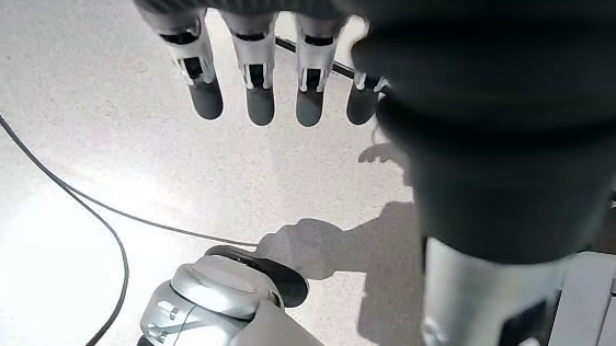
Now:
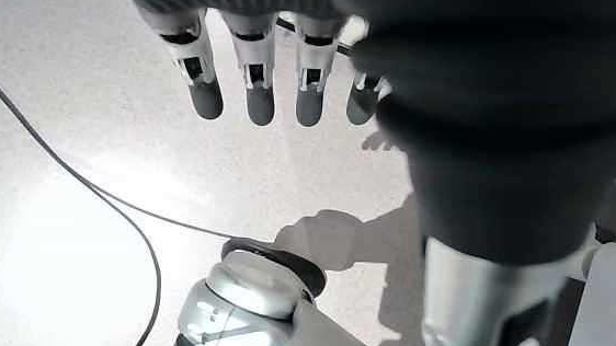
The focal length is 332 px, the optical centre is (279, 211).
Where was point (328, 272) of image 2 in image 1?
[310, 280]
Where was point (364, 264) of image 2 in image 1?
[345, 273]
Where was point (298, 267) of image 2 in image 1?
[279, 275]
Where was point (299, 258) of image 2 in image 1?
[281, 266]
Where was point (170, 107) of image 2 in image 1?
[155, 115]
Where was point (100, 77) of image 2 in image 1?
[85, 84]
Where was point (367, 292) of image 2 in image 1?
[349, 301]
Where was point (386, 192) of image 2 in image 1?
[368, 201]
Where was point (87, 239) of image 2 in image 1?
[66, 245]
